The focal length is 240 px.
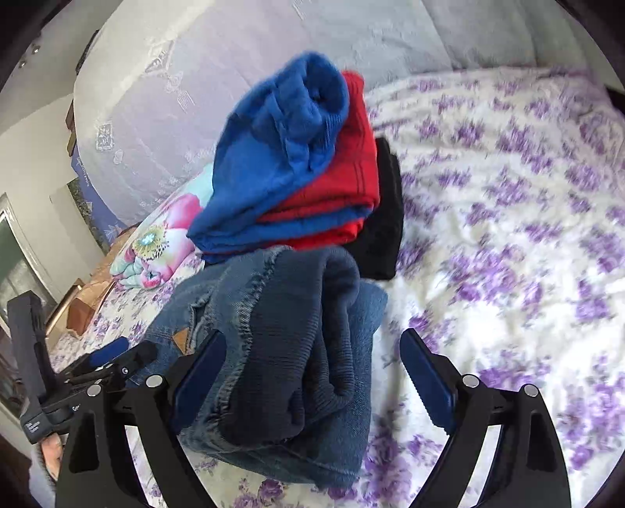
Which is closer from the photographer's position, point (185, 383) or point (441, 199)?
point (185, 383)

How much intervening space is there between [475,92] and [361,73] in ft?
0.775

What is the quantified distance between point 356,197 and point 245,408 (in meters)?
0.146

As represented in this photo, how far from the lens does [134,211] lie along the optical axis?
2.942 feet

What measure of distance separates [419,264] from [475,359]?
0.343ft

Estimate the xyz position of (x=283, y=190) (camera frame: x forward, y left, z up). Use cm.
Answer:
(18.8, 2.5, 6.1)

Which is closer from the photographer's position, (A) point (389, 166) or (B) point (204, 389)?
(B) point (204, 389)

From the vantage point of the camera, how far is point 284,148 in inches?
6.83

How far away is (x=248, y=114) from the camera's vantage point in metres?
0.190

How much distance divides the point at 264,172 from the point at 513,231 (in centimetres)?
24.4

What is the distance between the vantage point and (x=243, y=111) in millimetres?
192

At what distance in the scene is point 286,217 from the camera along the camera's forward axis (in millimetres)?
208

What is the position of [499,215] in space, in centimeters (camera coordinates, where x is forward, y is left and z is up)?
(19.7, -19.8, 5.5)

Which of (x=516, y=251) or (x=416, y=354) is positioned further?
(x=516, y=251)

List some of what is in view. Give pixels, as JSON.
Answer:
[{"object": "room wall", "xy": [35, 188]}]

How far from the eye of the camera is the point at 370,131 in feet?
0.545

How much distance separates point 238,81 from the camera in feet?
1.559

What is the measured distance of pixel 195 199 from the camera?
0.486m
